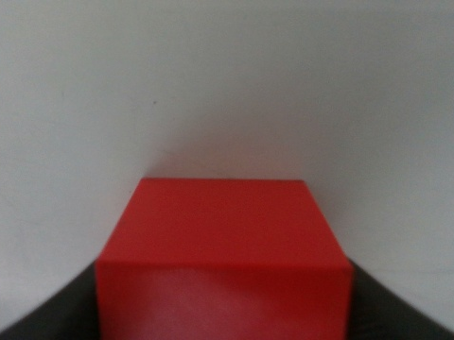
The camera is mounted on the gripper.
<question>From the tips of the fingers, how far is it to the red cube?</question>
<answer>3.0 centimetres</answer>
